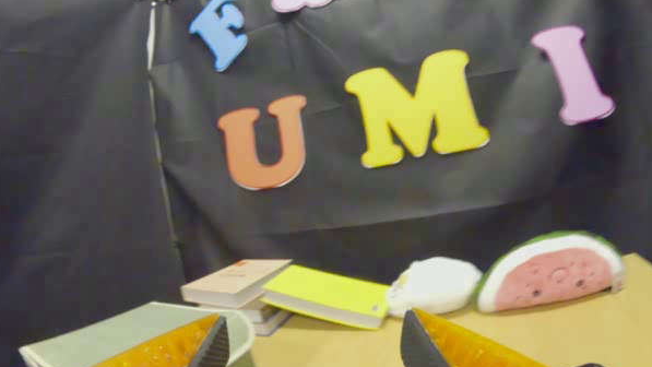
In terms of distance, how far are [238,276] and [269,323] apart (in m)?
0.147

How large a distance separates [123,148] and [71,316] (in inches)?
28.33

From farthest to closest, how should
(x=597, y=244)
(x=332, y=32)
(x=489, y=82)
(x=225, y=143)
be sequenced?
(x=225, y=143) → (x=332, y=32) → (x=489, y=82) → (x=597, y=244)

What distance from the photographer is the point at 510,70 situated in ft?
2.736

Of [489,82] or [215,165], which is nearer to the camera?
[489,82]

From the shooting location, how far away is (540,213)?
0.819 meters

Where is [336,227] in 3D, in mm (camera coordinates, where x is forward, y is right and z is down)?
(1035, 33, 150)

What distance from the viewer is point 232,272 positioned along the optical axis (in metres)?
0.794

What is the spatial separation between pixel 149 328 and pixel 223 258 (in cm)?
73.8

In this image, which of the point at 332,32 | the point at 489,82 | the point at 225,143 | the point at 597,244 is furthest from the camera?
the point at 225,143

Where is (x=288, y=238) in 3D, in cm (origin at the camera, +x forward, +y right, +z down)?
(109.3, -11.6, 20.0)

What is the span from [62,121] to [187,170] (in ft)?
1.710

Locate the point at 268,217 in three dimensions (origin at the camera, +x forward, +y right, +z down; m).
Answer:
(1.121, -0.186, 0.128)

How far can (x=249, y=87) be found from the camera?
1.151m

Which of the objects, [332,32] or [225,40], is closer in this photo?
[332,32]

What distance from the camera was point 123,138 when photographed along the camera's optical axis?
114.5 cm

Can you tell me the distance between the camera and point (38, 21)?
32.43 inches

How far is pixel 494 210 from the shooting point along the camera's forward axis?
868 mm

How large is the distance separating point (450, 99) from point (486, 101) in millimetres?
103

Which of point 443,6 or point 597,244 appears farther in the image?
point 443,6

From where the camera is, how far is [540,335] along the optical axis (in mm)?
438

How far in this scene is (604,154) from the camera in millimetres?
739

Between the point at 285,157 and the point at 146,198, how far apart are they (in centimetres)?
56.1
